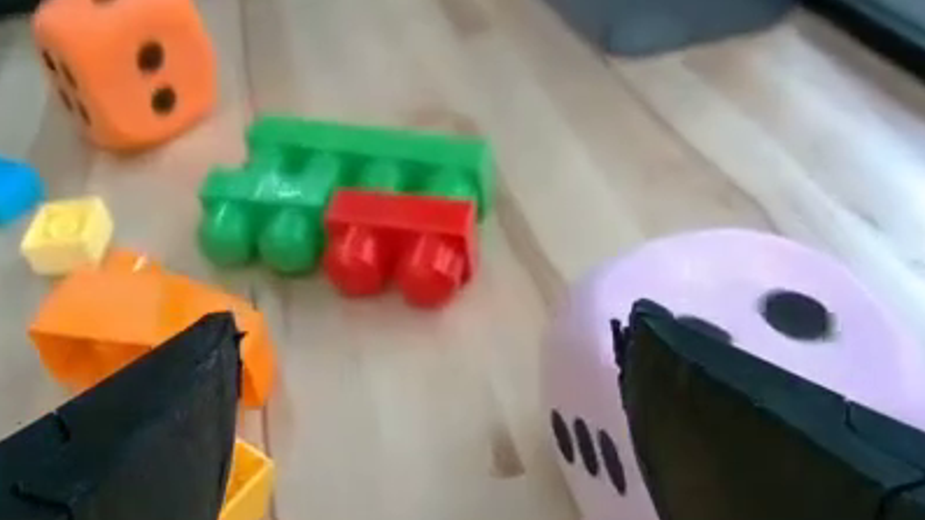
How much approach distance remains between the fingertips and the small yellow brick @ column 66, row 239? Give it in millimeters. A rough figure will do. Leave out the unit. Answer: 236
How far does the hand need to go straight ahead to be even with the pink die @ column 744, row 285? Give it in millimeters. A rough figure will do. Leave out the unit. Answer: 89
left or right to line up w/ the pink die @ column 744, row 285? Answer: right
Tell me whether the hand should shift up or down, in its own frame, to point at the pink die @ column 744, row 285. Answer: down
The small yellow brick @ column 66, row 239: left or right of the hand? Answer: left
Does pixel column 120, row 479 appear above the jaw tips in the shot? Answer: no
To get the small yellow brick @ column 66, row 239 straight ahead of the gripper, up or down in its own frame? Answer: down
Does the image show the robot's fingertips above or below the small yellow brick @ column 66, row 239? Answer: below
